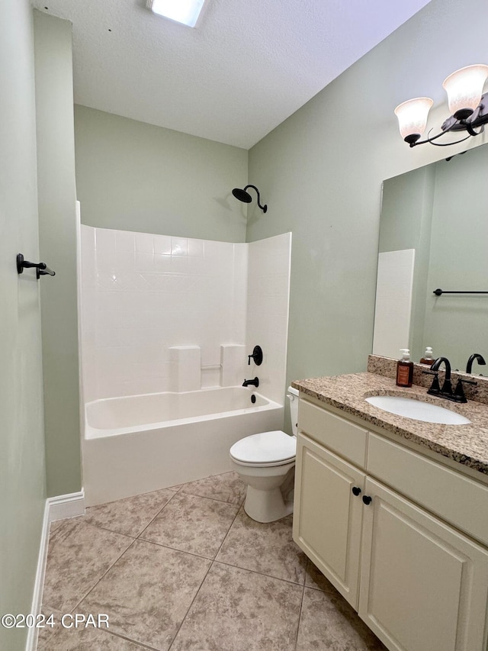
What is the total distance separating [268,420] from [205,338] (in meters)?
0.97

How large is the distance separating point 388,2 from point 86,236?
7.43 feet

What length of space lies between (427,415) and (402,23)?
1.89 m

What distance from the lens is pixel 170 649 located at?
42.7 inches

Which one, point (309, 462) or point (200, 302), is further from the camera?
point (200, 302)

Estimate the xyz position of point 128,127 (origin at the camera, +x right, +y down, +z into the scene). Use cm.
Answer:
(-93, -159, 240)

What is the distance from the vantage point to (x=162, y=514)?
1782mm

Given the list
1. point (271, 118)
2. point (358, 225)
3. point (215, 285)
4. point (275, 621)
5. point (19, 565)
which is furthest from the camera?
point (215, 285)

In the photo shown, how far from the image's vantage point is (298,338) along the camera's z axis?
2248 mm

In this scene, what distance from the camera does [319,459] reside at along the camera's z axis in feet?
4.21

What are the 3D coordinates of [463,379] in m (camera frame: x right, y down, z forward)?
(0.91, 0.23, 1.24)

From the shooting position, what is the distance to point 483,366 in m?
1.22

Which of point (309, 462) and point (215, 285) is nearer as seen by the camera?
point (309, 462)

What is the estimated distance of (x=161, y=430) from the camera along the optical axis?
1983 mm

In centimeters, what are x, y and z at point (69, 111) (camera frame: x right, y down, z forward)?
(-95, -116, 161)

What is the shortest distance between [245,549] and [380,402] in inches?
41.0

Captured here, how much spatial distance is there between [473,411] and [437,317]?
45 centimetres

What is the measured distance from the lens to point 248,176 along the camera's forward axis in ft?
9.54

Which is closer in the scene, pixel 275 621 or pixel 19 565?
pixel 19 565

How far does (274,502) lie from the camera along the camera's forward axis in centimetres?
177

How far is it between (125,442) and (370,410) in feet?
5.02

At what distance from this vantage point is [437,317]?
4.52 feet

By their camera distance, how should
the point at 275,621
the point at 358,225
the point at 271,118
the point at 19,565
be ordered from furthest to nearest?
the point at 271,118, the point at 358,225, the point at 275,621, the point at 19,565
